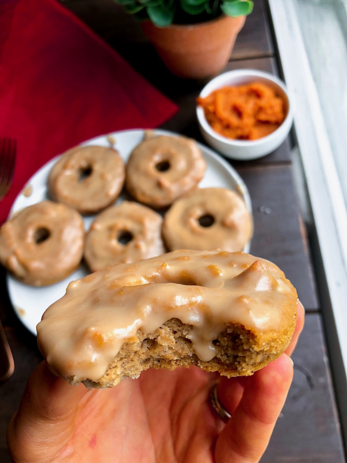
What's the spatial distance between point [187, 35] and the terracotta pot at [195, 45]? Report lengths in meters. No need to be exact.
0.02 meters
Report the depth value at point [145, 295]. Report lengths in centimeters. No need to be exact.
42 centimeters
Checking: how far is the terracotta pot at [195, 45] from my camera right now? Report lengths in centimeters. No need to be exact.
61 centimeters
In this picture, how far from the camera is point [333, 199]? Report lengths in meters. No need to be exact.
0.62 meters
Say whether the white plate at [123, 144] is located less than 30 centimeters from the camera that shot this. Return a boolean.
False
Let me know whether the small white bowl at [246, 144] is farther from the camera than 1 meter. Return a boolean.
False
